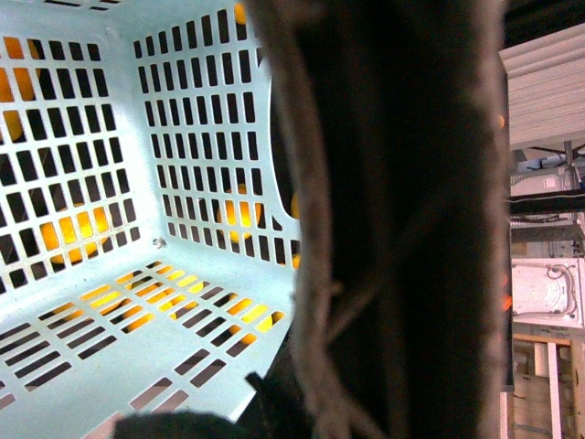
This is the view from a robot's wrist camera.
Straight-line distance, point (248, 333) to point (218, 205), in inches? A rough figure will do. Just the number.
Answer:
4
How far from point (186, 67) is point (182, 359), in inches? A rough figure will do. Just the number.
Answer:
8
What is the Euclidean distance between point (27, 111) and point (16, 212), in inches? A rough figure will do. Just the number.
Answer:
3
